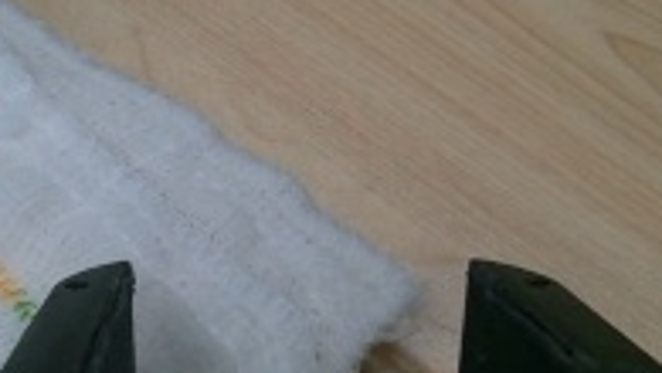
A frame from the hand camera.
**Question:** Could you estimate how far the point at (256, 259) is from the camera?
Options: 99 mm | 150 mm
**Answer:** 99 mm

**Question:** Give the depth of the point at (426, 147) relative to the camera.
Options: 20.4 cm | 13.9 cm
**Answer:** 13.9 cm

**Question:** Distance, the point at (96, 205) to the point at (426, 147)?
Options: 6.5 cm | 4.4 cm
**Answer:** 6.5 cm

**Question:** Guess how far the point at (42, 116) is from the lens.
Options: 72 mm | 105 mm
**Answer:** 105 mm

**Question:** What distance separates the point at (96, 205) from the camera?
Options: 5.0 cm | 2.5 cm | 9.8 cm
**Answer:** 9.8 cm

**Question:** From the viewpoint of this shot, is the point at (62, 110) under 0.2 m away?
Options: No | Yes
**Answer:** Yes

